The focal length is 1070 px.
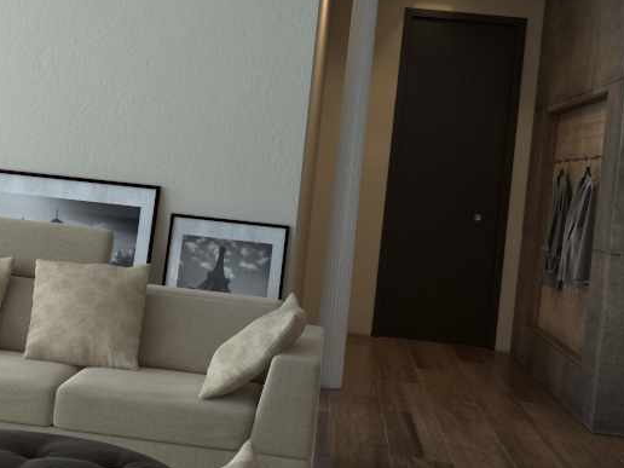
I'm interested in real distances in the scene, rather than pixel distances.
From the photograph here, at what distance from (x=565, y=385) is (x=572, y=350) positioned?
0.42 meters

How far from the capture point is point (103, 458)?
3280 mm

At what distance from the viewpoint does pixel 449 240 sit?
926 cm

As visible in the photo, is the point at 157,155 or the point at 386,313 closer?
the point at 157,155

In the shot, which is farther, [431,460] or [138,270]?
[431,460]

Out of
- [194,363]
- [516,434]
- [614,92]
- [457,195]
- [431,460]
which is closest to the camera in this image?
[194,363]

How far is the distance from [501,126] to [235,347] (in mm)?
5486

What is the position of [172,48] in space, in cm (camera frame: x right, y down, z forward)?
(-82, -109, 624)

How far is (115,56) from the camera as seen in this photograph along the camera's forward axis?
6.25 meters

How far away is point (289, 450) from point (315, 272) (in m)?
5.13

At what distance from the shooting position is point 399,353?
8439 millimetres

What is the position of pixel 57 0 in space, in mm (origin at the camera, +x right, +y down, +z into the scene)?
(-1517, -1390, 6244)

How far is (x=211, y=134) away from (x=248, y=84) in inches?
14.6

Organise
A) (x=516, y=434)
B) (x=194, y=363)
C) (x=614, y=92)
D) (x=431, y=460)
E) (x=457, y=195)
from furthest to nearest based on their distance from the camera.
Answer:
(x=457, y=195), (x=614, y=92), (x=516, y=434), (x=431, y=460), (x=194, y=363)

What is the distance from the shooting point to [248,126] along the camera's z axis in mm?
6246

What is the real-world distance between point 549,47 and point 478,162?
45.5 inches

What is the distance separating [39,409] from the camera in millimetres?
4109

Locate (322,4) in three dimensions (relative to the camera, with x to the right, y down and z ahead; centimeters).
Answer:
(7, -145, 669)

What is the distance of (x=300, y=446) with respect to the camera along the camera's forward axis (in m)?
4.10

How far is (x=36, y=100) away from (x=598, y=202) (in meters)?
3.43

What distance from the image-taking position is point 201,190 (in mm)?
6273

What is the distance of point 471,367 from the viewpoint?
8.18 m

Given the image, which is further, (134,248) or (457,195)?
(457,195)
